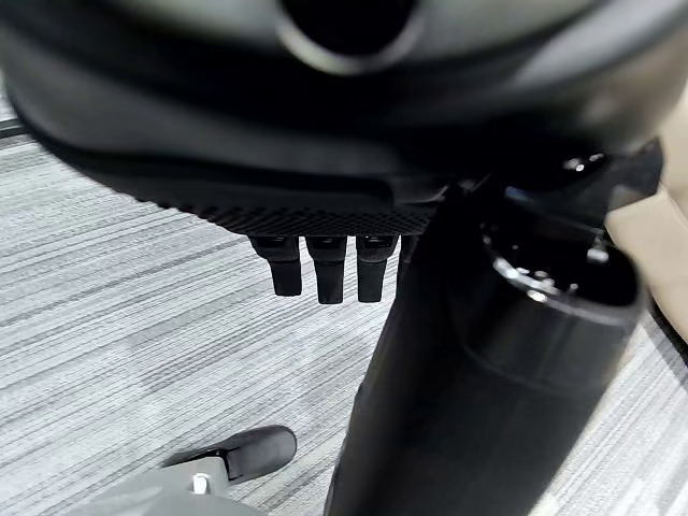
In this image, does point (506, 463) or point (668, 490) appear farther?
point (668, 490)

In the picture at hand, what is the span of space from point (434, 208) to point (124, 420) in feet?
2.080

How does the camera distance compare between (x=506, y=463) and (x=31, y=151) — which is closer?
(x=506, y=463)

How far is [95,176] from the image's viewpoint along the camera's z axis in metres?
0.060

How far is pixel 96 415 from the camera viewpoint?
0.502 meters

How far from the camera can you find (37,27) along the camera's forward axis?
1.55 inches

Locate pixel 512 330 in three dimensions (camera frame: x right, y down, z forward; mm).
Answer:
(26, 10, 56)

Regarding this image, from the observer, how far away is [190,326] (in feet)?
1.902

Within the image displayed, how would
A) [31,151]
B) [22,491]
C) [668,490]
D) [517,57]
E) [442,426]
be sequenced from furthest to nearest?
[668,490] → [31,151] → [22,491] → [442,426] → [517,57]

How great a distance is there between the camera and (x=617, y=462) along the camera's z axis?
801 mm

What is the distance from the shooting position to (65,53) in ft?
0.137

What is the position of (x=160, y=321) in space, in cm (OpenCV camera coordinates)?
(-34.8, 9.0, 56.9)

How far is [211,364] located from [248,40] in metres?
0.611

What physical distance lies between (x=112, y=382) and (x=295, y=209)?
62.2 cm

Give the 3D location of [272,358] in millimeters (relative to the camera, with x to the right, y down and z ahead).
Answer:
(-161, 162, 599)

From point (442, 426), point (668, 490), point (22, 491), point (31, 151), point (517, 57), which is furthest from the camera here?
point (668, 490)

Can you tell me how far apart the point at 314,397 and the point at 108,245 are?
0.465 metres

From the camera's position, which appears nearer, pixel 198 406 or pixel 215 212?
pixel 215 212

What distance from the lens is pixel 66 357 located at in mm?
517

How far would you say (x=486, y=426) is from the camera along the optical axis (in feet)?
0.205

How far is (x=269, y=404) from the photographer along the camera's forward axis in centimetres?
56.8

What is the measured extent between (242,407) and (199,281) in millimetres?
244
